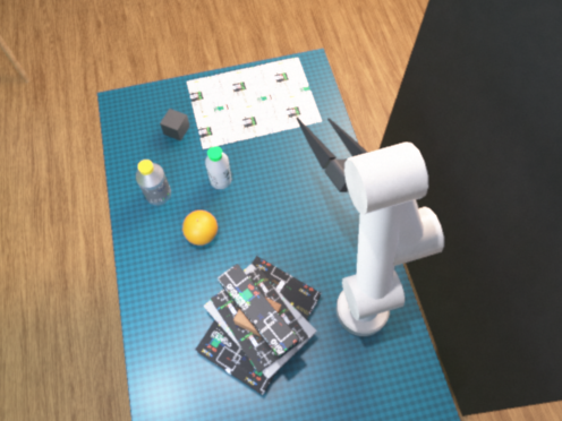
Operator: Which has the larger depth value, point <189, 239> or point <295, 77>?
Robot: Point <295, 77>
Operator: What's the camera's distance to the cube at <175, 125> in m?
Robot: 1.179 m
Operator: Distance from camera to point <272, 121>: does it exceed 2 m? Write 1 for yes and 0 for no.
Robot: 0
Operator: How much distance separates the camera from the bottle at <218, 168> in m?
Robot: 1.081 m
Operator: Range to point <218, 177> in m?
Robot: 1.109 m
